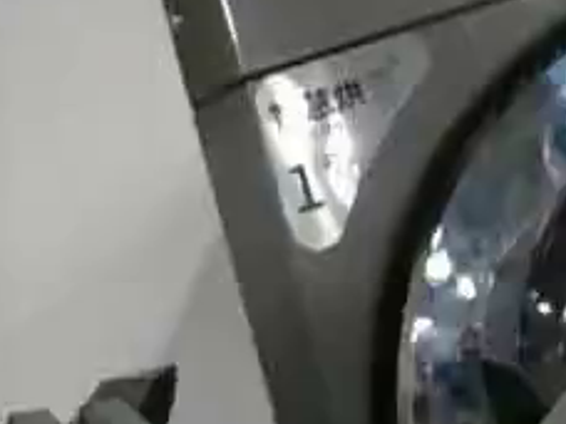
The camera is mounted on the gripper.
camera range to the surface at <276, 335> (centimeters): 54.8
range the surface at <525, 147> to the surface at <353, 410> (centimeters): 20.2
camera-to-surface at <430, 333> distance (centimeters): 52.0
the surface at <353, 410> distance from viewpoint (centimeters): 52.8
lens-to-surface at <522, 159> distance (centimeters): 52.5
camera depth of the surface at <425, 102> (centimeters): 54.1
the surface at <366, 311> distance from viewpoint (centimeters): 53.2
